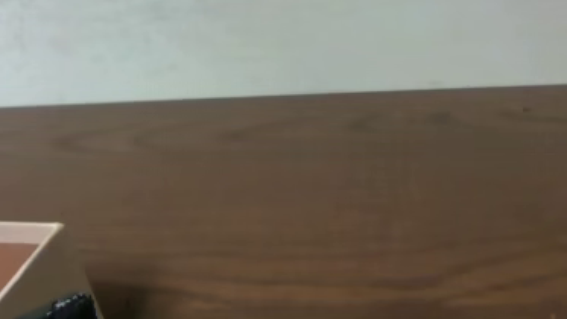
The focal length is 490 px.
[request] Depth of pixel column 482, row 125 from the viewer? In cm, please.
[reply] Approx. 50.7 cm.
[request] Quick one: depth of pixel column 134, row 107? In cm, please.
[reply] Approx. 63.5 cm.
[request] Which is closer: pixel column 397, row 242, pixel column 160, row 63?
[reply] Pixel column 397, row 242.
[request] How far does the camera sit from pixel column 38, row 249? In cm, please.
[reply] Approx. 24.0 cm.
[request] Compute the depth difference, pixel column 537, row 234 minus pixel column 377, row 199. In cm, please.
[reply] Approx. -6.0 cm.
